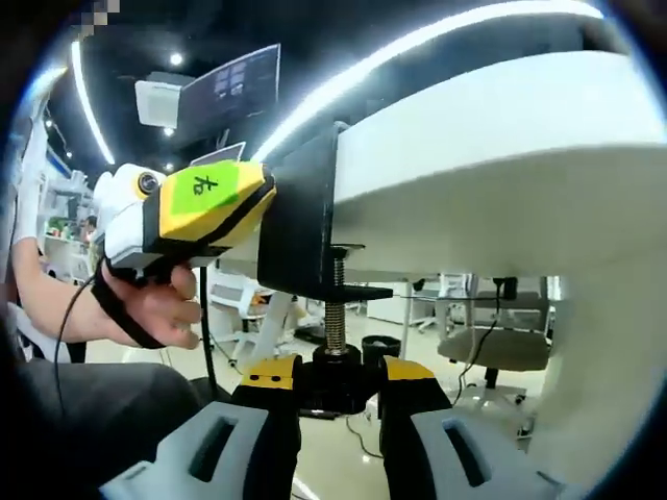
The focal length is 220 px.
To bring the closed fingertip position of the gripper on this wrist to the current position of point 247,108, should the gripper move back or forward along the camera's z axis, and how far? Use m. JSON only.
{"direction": "forward", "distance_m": 0.533}

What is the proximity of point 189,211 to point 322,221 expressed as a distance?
0.178 feet

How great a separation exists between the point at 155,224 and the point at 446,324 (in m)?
0.933

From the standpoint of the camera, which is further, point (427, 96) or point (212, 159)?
point (212, 159)

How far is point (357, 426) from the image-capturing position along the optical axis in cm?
70.9

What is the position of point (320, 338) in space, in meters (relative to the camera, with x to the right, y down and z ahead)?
(-0.179, 0.711, 1.675)

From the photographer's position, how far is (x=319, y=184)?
63 mm

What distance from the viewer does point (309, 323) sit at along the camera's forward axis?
1.925 metres

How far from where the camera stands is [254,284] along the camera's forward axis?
1.113 meters

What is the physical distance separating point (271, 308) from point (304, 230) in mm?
585

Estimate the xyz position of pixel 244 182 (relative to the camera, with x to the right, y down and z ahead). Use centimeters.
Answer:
(-3.6, -2.5, 7.2)

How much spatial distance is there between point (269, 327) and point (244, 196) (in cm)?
59.0

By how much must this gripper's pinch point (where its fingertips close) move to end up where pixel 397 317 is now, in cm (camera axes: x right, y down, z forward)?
(54.2, 62.0, 197.0)

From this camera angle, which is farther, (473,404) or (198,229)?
(473,404)

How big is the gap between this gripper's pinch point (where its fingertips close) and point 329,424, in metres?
0.914

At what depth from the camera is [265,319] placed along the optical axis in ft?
1.926

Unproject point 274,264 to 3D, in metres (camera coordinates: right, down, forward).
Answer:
(-0.025, 0.005, 0.079)

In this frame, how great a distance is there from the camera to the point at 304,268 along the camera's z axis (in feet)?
0.207

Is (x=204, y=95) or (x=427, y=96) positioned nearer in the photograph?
(x=427, y=96)

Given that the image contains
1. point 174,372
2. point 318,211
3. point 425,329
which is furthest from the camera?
point 425,329

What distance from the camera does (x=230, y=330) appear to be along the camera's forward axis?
1.453 m

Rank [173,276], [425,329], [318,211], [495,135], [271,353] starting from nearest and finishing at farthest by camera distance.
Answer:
[495,135]
[318,211]
[173,276]
[271,353]
[425,329]

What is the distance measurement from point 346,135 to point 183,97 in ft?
3.993

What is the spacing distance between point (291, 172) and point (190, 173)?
0.043 metres

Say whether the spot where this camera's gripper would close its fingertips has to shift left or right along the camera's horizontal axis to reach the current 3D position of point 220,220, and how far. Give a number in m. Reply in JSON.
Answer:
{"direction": "left", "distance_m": 0.061}

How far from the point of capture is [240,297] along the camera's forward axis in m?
1.125

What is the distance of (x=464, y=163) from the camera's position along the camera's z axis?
34mm
